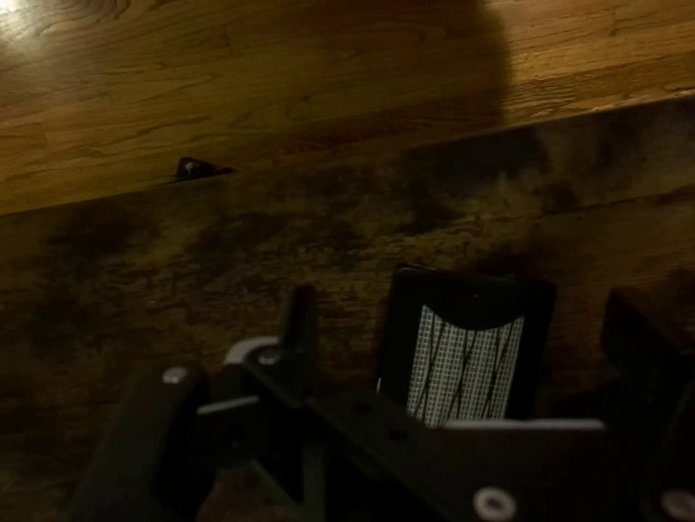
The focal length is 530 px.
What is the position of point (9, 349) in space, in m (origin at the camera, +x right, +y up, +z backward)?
(-0.217, -0.057, -0.349)

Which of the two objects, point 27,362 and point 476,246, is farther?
point 27,362

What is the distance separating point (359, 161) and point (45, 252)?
0.200 metres

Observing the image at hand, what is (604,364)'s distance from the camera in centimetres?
31.4

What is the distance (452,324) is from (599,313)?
0.093 meters

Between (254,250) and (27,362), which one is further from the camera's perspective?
(27,362)

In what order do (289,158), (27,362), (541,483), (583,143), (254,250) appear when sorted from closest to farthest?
1. (541,483)
2. (583,143)
3. (254,250)
4. (27,362)
5. (289,158)

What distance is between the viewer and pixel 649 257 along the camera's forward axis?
29.6 centimetres

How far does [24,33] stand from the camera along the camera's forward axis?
41.70 inches

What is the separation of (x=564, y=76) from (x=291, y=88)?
20.35 inches

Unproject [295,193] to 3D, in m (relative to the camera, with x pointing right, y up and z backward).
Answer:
(-0.030, 0.039, -0.307)

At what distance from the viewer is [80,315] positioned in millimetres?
339

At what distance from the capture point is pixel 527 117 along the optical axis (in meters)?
1.007

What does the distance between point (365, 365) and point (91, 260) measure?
18.0 cm

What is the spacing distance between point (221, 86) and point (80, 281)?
80.1 centimetres

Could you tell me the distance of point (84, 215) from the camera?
0.323 m

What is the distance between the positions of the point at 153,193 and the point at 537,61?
88.0 centimetres

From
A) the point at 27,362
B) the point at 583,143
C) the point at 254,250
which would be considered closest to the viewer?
the point at 583,143

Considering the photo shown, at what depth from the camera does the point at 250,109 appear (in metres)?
1.052

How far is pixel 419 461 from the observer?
0.077 meters

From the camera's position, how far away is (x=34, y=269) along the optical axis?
33.4cm

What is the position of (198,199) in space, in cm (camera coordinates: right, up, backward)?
(-8.7, 3.6, -31.4)

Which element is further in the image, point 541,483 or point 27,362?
point 27,362
